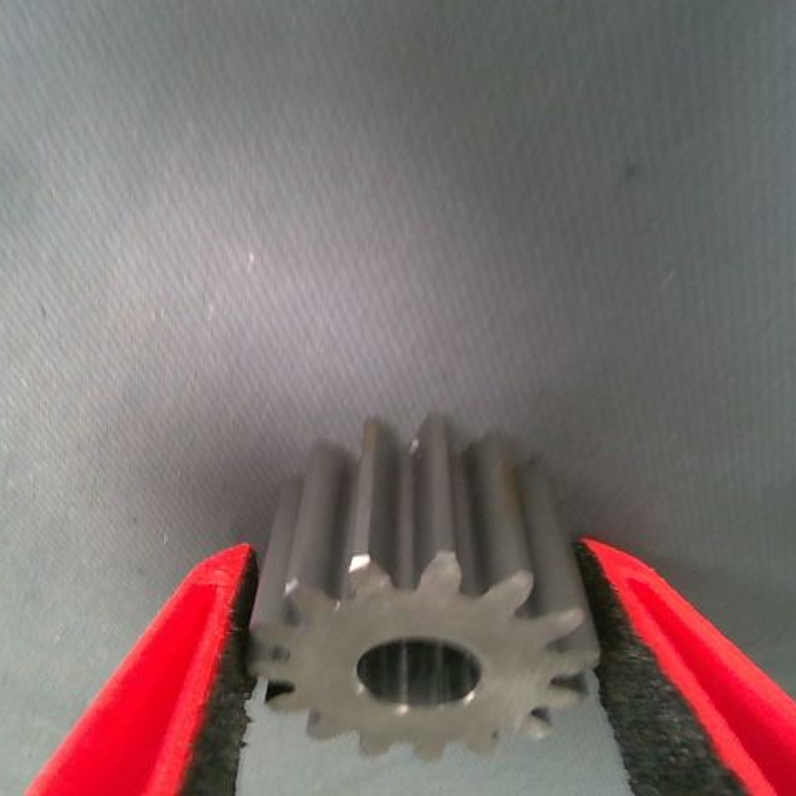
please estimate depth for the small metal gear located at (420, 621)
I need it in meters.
0.072 m, roughly.
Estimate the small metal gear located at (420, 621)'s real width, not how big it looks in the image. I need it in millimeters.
Approximately 38 mm.
